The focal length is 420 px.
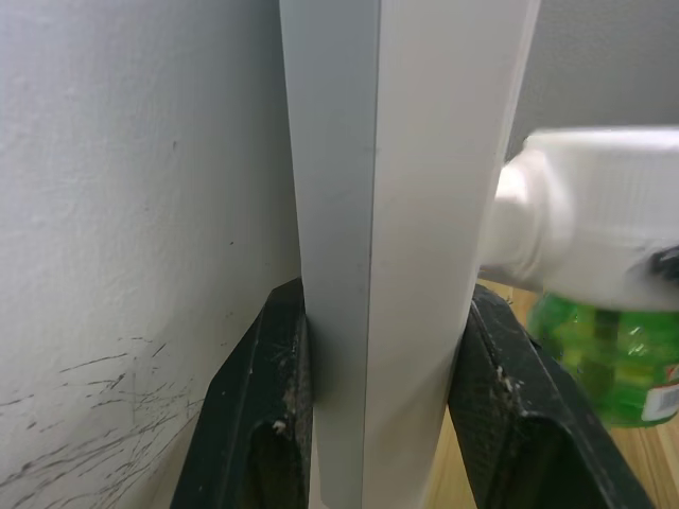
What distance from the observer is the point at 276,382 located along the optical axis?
6.3 cm

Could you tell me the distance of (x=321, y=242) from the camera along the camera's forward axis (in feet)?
0.212

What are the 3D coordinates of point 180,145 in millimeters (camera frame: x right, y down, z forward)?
(-30, -20, 80)

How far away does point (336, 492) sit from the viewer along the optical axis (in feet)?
0.318

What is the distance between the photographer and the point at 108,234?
7.2cm

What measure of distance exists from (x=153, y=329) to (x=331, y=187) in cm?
5.1

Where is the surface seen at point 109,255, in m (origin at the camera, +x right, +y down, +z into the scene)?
(-0.040, 0.001, 0.073)

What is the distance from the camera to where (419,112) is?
5.4 cm

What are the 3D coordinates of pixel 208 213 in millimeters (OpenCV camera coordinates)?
(-28, -8, 90)

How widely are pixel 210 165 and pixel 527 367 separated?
0.070m

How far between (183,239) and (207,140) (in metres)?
0.021

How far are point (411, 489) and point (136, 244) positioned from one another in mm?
82

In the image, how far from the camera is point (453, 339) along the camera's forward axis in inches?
2.81

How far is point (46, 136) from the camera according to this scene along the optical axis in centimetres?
6.0

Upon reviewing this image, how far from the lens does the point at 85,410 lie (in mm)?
76

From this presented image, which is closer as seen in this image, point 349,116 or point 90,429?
point 349,116

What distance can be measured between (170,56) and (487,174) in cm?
5.8

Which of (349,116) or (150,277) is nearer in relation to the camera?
(349,116)

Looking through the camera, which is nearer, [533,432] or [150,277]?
[533,432]

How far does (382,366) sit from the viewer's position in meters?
0.070
